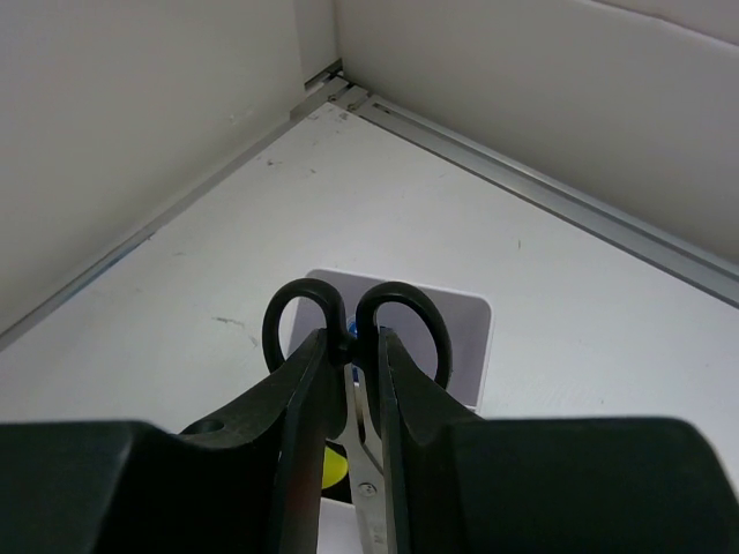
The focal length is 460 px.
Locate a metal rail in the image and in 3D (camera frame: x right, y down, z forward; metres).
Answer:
(543, 196), at (0.169, -0.082, 0.447)

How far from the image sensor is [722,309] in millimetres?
367

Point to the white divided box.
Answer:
(462, 324)

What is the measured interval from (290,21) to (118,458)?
1.647 feet

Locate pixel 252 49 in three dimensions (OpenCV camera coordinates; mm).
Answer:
(-114, -220, 431)

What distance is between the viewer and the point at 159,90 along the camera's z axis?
0.376m

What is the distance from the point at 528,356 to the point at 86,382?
33.3cm

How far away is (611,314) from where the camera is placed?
0.363 meters

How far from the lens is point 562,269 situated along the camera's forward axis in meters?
0.384

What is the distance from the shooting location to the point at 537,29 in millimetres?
384

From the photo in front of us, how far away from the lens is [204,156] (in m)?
0.454

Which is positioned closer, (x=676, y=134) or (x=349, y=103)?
(x=676, y=134)

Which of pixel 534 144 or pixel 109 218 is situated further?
pixel 534 144

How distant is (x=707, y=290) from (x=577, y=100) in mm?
197

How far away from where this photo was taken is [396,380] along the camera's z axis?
9.7cm

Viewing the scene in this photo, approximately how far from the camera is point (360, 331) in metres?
0.137

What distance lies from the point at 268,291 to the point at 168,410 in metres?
0.117

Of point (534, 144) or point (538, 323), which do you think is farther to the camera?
point (534, 144)

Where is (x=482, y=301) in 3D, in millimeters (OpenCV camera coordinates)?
(52, 10, 217)
